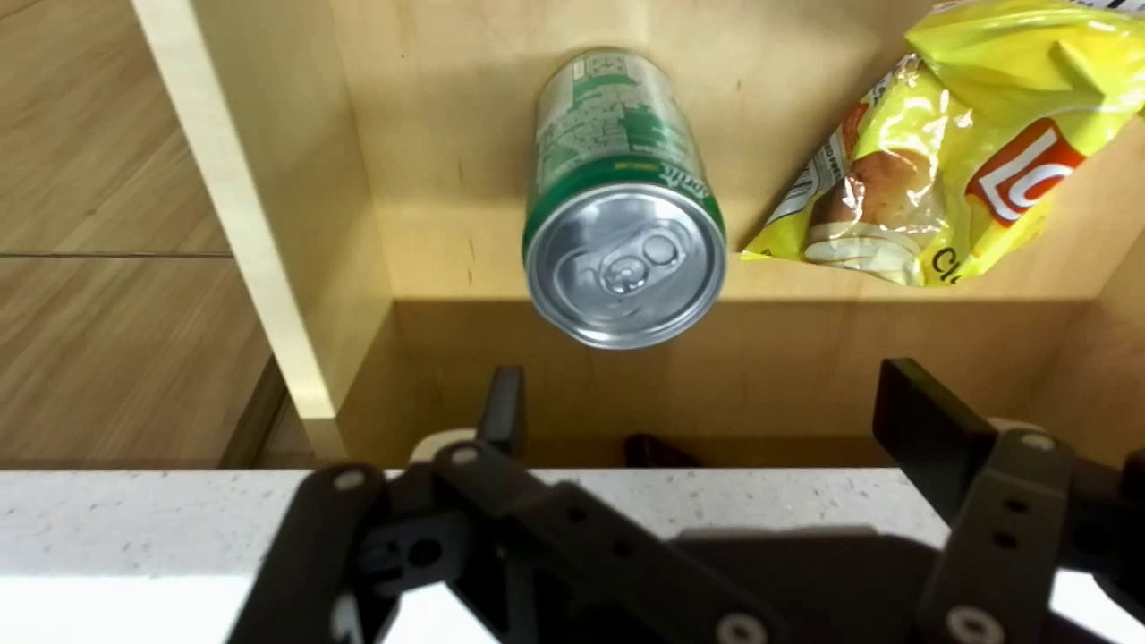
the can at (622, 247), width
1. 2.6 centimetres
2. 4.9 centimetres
2.

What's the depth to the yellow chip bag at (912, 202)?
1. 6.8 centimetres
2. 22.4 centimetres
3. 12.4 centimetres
2.

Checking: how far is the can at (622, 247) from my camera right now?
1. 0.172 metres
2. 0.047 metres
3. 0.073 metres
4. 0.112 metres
1.

